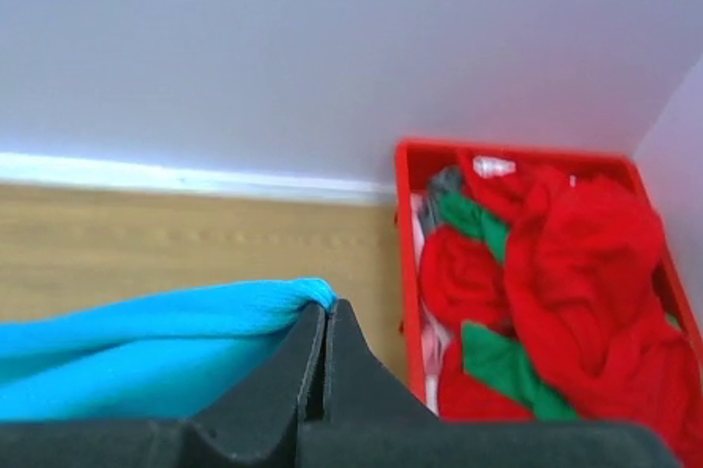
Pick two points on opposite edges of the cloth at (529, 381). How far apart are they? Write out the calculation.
Actual size: about 11.5 cm
Edges: (461, 337), (575, 411)
Size in the image = sqrt((575 - 461)^2 + (411 - 337)^2) = 136 px
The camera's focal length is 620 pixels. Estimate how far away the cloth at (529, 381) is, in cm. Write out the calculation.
Depth = focal length * actual size / size in the image = 620 * 11.5 / 136 = 52.4 cm
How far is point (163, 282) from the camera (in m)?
0.659
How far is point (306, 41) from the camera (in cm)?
61.1
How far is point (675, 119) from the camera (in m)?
0.659
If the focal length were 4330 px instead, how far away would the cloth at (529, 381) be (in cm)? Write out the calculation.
Depth = focal length * actual size / size in the image = 4330 * 11.5 / 136 = 366.1 cm
